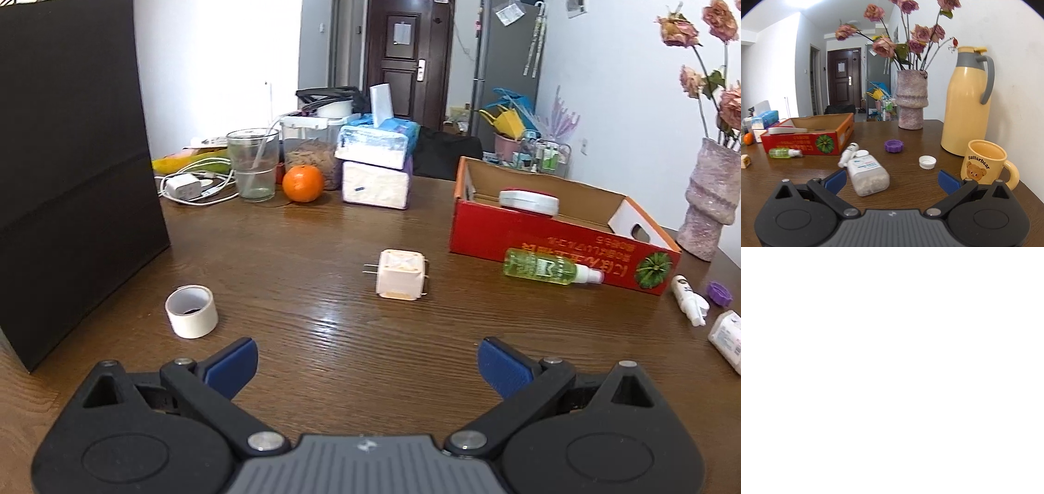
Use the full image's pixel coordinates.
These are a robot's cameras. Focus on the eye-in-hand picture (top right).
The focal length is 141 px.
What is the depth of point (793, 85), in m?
2.149
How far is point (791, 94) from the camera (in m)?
2.210
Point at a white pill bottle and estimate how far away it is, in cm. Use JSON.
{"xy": [867, 174], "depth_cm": 23.9}
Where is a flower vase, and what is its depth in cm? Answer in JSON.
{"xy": [911, 98], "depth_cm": 51.5}
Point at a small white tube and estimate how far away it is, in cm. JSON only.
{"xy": [848, 154], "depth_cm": 33.9}
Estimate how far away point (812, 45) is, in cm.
263.3
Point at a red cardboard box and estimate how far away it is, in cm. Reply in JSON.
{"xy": [803, 139], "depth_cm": 34.9}
